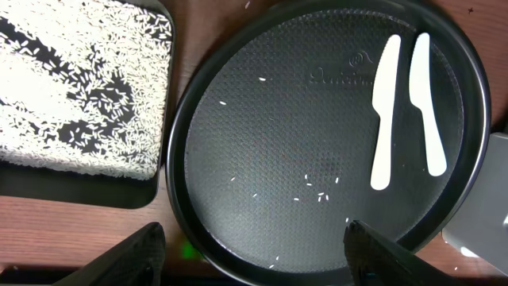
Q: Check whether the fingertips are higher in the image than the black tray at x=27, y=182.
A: no
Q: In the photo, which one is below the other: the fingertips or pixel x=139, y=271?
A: pixel x=139, y=271
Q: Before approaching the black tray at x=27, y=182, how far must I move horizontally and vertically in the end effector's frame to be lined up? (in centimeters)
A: 21.7 to the left, 6.8 down
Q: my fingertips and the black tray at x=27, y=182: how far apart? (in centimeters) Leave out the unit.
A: 26.2
